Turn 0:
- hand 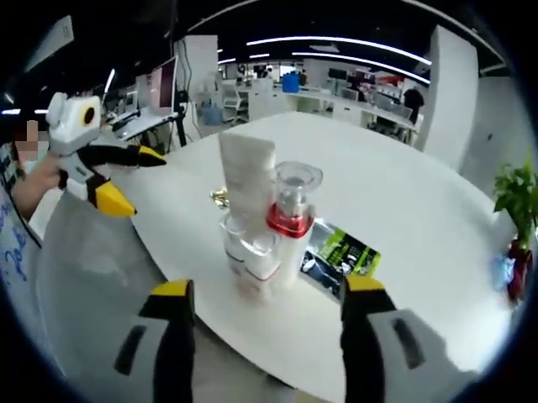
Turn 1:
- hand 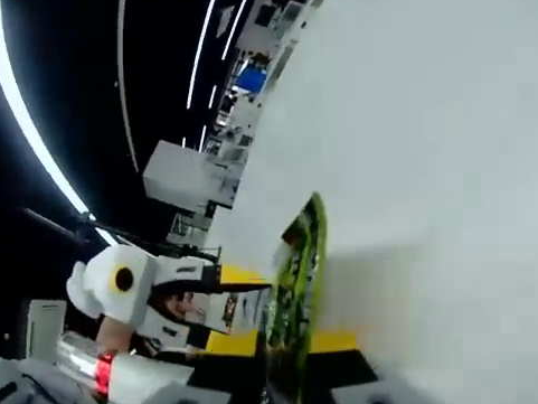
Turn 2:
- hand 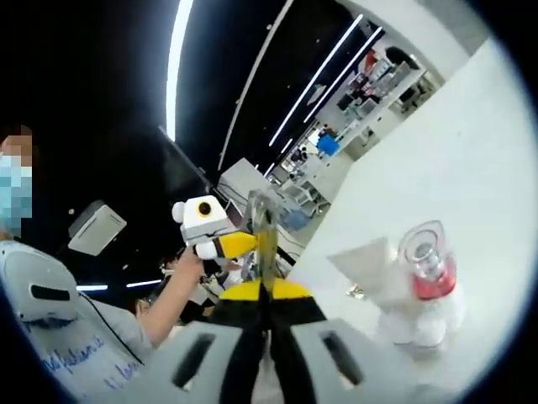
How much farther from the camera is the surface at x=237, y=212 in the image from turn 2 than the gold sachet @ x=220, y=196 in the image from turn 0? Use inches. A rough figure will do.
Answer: 14 in
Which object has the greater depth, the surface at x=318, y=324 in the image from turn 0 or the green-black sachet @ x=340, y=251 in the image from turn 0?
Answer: the green-black sachet @ x=340, y=251 in the image from turn 0
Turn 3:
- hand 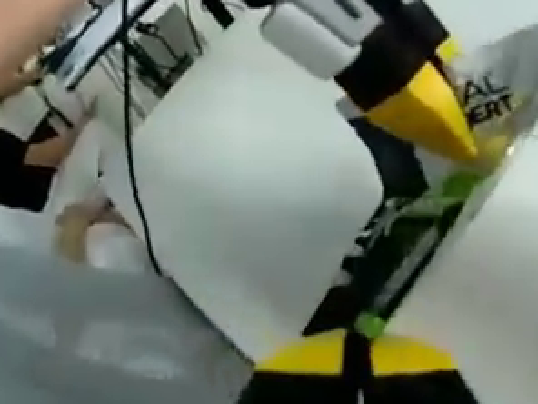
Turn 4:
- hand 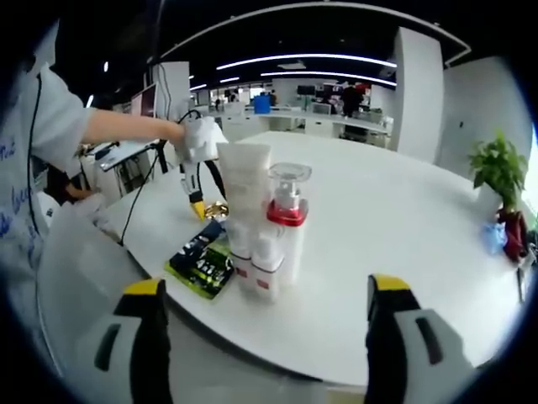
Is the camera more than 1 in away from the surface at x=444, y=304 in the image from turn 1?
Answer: yes
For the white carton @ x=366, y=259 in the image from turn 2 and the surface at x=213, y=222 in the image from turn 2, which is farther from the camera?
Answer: the surface at x=213, y=222 in the image from turn 2
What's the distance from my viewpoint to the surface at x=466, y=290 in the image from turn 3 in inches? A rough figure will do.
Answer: 6 in
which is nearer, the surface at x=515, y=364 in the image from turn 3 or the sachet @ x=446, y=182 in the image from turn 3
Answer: the surface at x=515, y=364 in the image from turn 3
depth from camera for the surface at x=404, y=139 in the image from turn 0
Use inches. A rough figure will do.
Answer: 89 in
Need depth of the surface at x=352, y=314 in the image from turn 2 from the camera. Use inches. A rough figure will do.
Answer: 10 in
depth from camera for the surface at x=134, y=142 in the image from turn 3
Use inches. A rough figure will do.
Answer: 19 in
